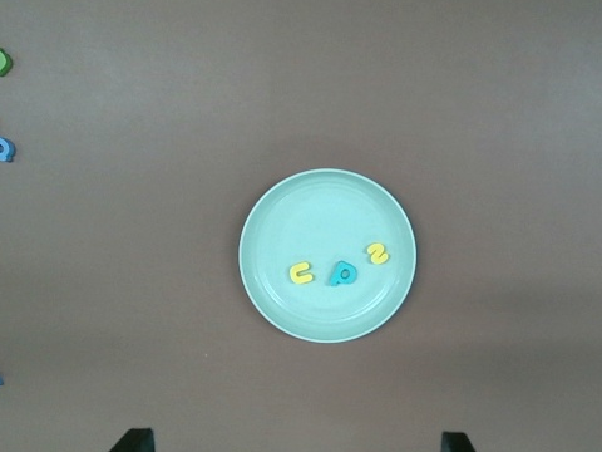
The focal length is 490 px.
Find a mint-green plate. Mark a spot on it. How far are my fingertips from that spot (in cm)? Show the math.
Where the fingertips would meet: pixel (302, 442), depth ≈ 16.4 cm
Mint-green plate: pixel (321, 216), depth ≈ 55.4 cm
Forward = object depth − fingertip depth = 55.4 − 16.4 = 39.0 cm
Right of the fingertips ≈ -0.3 cm
Down from the fingertips ≈ -11.6 cm
Distance = √(forward² + right² + down²) = √(39.0² + (-0.3)² + (-11.6)²) = 40.7 cm
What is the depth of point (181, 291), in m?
0.58
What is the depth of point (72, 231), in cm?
56.3
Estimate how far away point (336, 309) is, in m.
0.58
